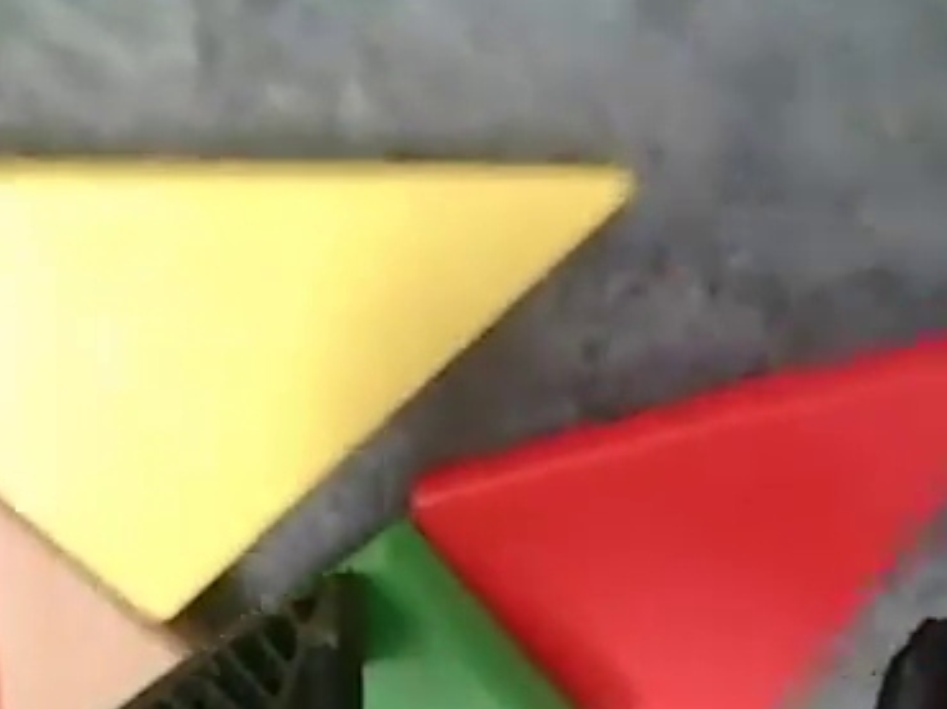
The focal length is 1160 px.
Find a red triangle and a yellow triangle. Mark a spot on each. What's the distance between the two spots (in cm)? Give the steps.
Red triangle: at (676, 556), depth ≈ 12.7 cm
Yellow triangle: at (144, 346), depth ≈ 11.7 cm
Offset across the image ≈ 6.0 cm
Depth offset = 12.7 − 11.7 = 1.0 cm
Total distance = √(offset across the image² + depth offset²) = √(6.0² + 1.0²) = 6.1 cm
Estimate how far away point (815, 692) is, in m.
0.141
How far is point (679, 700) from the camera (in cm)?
13.5
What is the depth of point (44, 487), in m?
0.123
